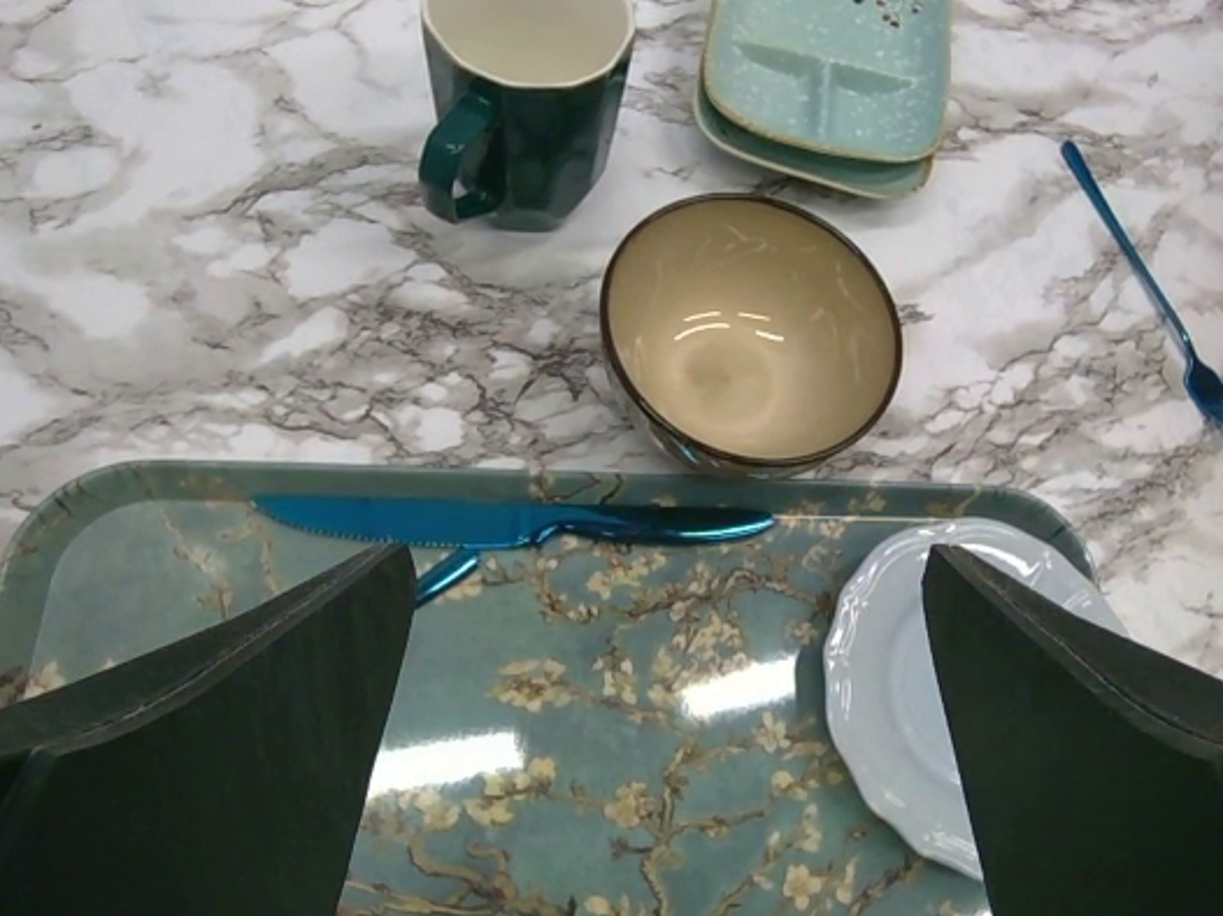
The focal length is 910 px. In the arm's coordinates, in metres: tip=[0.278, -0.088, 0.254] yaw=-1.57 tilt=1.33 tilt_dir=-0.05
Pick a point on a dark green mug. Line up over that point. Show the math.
Dark green mug: at (526, 17)
Going straight down, the gripper lands at: (571, 755)
Gap right in the picture ≈ -0.042 m
Gap up in the picture ≈ 0.267 m
Picture right, in the arm's axes = (cos(yaw), sin(yaw)) = (cos(-1.57), sin(-1.57)) = (0.001, -1.000)
Picture up, in the arm's axes = (-sin(yaw), cos(yaw)) = (1.000, 0.001)
Move = gap right × picture right + gap up × picture up = -0.042 × (0.001, -1.000) + 0.267 × (1.000, 0.001) = (0.267, 0.042) m
Target = tip + move = (0.278, -0.088) + (0.267, 0.042) = (0.545, -0.046) m
Length of the move = √(0.267² + 0.042²) = 0.270 m
Lined up to begin with (within 0.02 m)? 0.270 ≥ 0.02, so no
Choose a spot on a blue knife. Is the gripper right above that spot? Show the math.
Blue knife: at (417, 521)
Going straight down, the gripper lands at: (571, 755)
Gap right in the picture ≈ -0.069 m
Gap up in the picture ≈ 0.090 m
Picture right, in the arm's axes = (cos(yaw), sin(yaw)) = (cos(-1.57), sin(-1.57)) = (0.001, -1.000)
Picture up, in the arm's axes = (-sin(yaw), cos(yaw)) = (1.000, 0.001)
Move = gap right × picture right + gap up × picture up = -0.069 × (0.001, -1.000) + 0.090 × (1.000, 0.001) = (0.090, 0.069) m
Target = tip + move = (0.278, -0.088) + (0.090, 0.069) = (0.368, -0.019) m
Length of the move = √(0.090² + 0.069²) = 0.113 m
Lined up (within 0.02 m)? 0.113 ≥ 0.02, so no
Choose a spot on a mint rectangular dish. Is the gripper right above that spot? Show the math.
Mint rectangular dish: at (826, 47)
Going straight down, the gripper lands at: (571, 755)
Gap right in the picture ≈ 0.117 m
Gap up in the picture ≈ 0.378 m
Picture right, in the arm's axes = (cos(yaw), sin(yaw)) = (cos(-1.57), sin(-1.57)) = (0.001, -1.000)
Picture up, in the arm's axes = (-sin(yaw), cos(yaw)) = (1.000, 0.001)
Move = gap right × picture right + gap up × picture up = 0.117 × (0.001, -1.000) + 0.378 × (1.000, 0.001) = (0.378, -0.117) m
Target = tip + move = (0.278, -0.088) + (0.378, -0.117) = (0.656, -0.205) m
Length of the move = √(0.378² + (-0.117)²) = 0.396 m
Lined up (within 0.02 m)? 0.396 ≥ 0.02, so no
